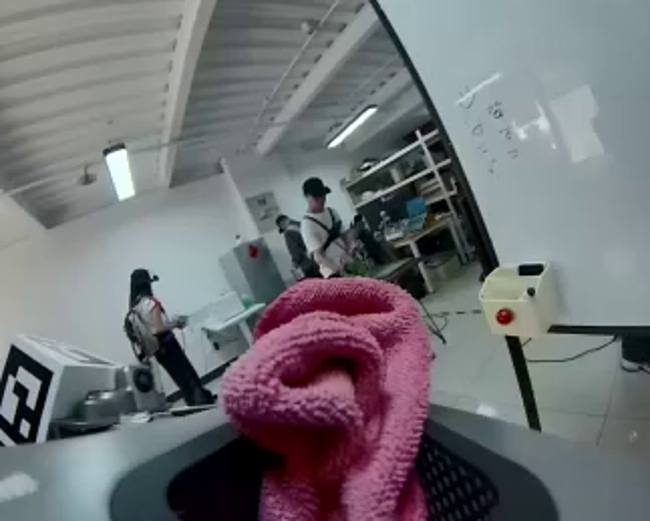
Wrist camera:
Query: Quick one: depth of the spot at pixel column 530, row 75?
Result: The camera sees the spot at pixel column 530, row 75 at a depth of 41.6 cm.
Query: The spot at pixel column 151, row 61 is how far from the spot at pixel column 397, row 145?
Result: Straight-line distance, the spot at pixel column 397, row 145 to the spot at pixel column 151, row 61: 375.4 cm.
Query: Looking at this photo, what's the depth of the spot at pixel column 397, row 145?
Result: From the lens, the spot at pixel column 397, row 145 is about 464.3 cm away.
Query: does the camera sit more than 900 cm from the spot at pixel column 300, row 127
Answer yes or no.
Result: No.
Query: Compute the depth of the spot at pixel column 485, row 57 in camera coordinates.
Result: Relative to the camera, the spot at pixel column 485, row 57 sits at a depth of 45.7 cm.
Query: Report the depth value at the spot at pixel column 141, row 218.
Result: In camera coordinates, the spot at pixel column 141, row 218 has a depth of 360.2 cm.
